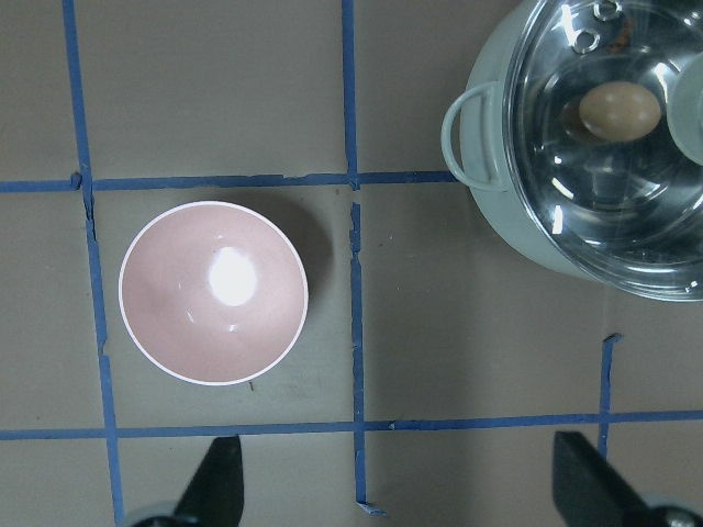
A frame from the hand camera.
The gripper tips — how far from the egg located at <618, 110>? Estimated at 24.8cm.
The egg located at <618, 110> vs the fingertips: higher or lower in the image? The egg located at <618, 110> is higher in the image.
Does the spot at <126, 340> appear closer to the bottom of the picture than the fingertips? No.
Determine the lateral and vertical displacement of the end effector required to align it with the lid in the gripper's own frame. Correction is 13.7cm to the right and 14.4cm up.
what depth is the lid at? Around 30.3cm.
